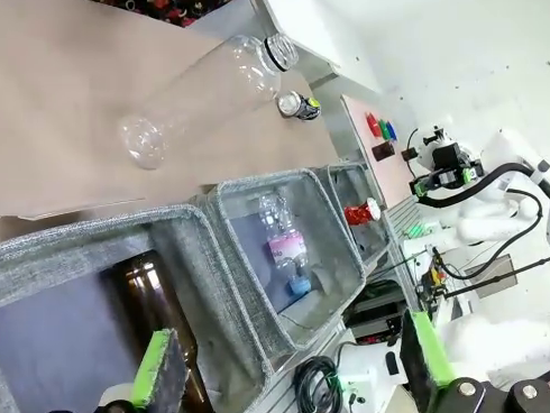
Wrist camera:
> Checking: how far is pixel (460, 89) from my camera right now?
The camera is 312.8 centimeters from pixel (460, 89).
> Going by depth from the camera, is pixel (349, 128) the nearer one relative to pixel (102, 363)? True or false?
false
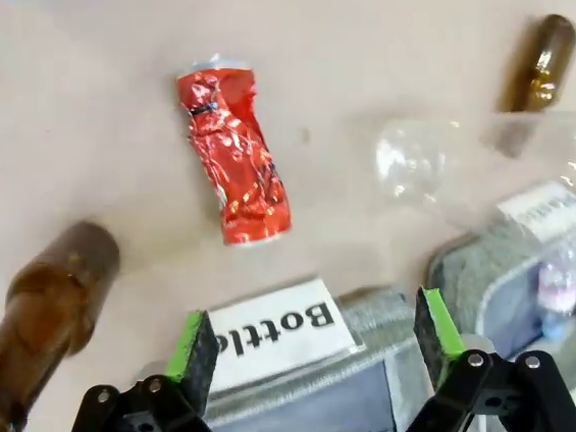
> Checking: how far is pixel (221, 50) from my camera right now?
The camera is 26.2 centimeters from pixel (221, 50).
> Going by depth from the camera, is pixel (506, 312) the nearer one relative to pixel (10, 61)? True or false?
false
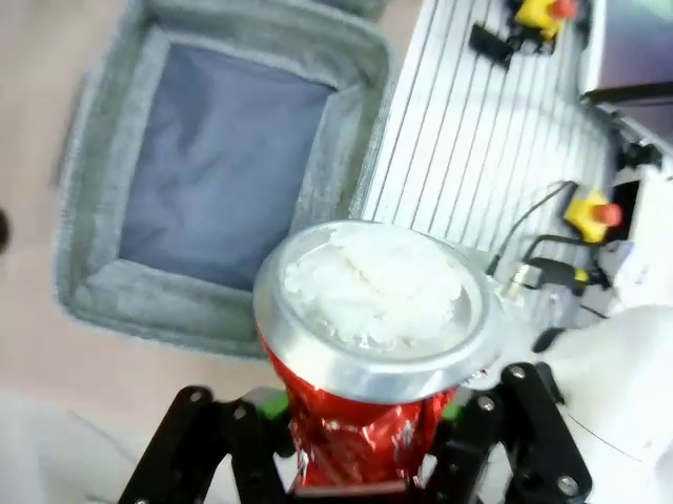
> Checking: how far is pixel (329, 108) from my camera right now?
The camera is 33.7 centimeters from pixel (329, 108).
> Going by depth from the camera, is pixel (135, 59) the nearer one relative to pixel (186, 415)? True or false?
false
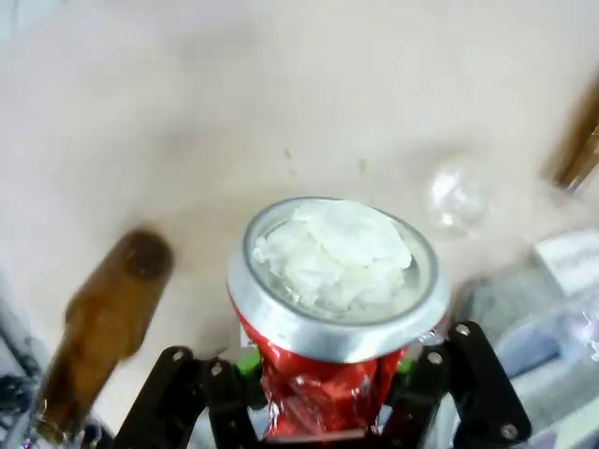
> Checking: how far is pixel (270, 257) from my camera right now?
The camera is 10.5 centimeters from pixel (270, 257).
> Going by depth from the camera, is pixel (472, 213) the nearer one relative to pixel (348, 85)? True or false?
false
